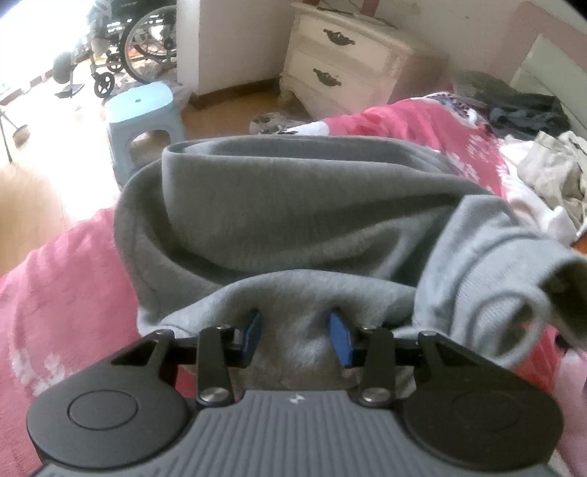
Question: How far away does pixel (394, 40) sit from the point where this was shot? A rough figure will do. Spell it out.
Answer: Sixty-three centimetres.

Question: How far away does pixel (126, 229) sit from the point where this was shot? A rough figure will do. Spell it out.
Answer: Seventeen centimetres.

Question: How far away does pixel (98, 83) sit from the point where this was shot? A rough figure will do. Spell it out.
Answer: One hundred one centimetres.

Question: How far away does pixel (429, 435) sit from the point where this was shot? A rough figure will do. Spell it out.
Answer: Four centimetres.

Question: How far away does pixel (80, 300) sit from the point where this was shot? A rough figure will do. Spell it out.
Answer: Eighteen centimetres.

Question: How far away does pixel (75, 235) sit from the point where this was shot? A rough figure will do. Spell it out.
Answer: Twenty-one centimetres.

